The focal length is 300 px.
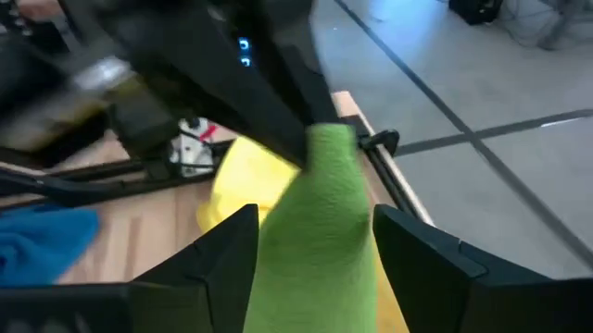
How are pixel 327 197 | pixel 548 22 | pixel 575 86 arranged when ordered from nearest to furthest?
pixel 327 197 < pixel 575 86 < pixel 548 22

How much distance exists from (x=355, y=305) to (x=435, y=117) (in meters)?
2.041

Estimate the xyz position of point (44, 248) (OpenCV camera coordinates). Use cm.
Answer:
(-36.2, 11.8, 42.9)

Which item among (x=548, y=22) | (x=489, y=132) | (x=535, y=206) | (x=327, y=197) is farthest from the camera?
(x=548, y=22)

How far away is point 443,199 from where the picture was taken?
4.949 ft

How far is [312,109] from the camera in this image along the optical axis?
0.105 meters

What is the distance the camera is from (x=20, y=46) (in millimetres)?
82

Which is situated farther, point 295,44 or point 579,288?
point 295,44

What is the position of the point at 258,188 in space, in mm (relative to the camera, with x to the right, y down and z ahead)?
(-59, 34, 473)

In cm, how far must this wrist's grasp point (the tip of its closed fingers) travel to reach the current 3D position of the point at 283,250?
1.9

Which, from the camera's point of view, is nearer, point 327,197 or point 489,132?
point 327,197

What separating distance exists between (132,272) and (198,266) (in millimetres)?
436

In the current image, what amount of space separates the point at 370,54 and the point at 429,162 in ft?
4.021

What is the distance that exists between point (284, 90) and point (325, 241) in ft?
0.190

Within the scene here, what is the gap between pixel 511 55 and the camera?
2418 millimetres

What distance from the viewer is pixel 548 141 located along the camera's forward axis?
1763 mm

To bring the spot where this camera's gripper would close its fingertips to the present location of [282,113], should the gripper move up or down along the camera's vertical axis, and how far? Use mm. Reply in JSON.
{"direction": "up", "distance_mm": 37}

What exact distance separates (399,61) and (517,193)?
1.339 metres

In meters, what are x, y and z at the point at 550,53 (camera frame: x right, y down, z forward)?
(2.080, -0.924, 2.433)

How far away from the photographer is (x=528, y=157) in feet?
5.521

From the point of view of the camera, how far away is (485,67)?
2310 mm

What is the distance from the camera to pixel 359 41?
2.641m

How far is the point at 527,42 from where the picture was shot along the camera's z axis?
2.537 m

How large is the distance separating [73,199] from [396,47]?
8.606 feet

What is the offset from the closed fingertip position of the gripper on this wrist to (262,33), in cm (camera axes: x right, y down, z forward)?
(-2.2, -6.7, 0.0)

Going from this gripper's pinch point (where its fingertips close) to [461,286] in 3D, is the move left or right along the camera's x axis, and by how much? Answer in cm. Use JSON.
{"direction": "right", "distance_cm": 2.4}

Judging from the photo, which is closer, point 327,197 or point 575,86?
point 327,197
